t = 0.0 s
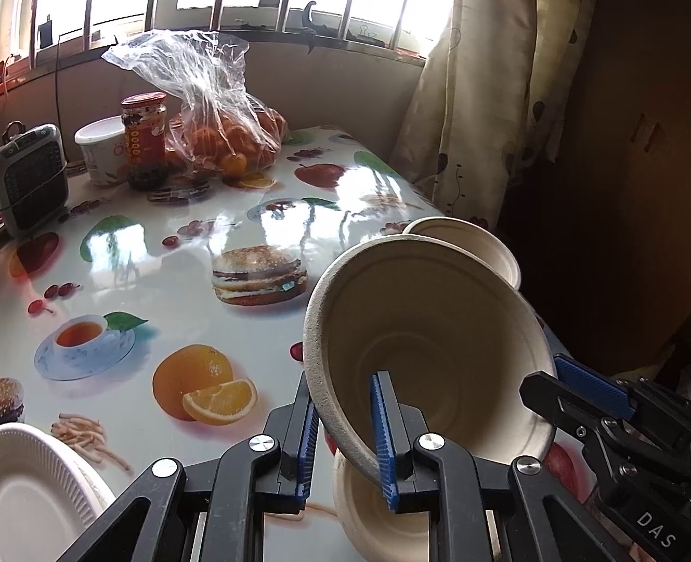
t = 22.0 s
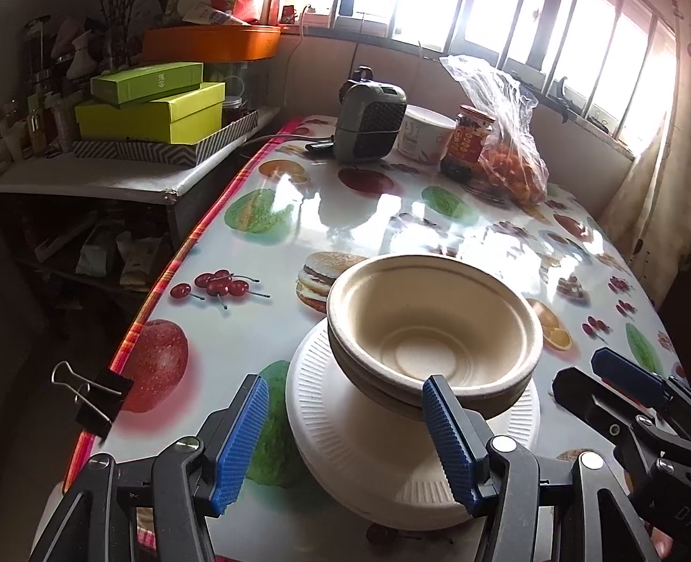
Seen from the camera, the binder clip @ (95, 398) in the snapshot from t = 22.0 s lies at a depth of 16 cm.
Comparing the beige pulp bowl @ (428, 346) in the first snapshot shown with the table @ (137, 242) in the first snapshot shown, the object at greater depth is the table.
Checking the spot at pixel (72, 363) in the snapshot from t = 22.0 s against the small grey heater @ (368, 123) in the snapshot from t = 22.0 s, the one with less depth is the small grey heater @ (368, 123) in the snapshot from t = 22.0 s.
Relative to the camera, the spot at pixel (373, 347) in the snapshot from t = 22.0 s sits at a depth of 20 cm.
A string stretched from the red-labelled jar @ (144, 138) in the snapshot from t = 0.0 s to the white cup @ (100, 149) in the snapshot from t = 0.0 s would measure 8 cm.
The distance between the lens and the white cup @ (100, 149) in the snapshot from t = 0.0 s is 33 cm.
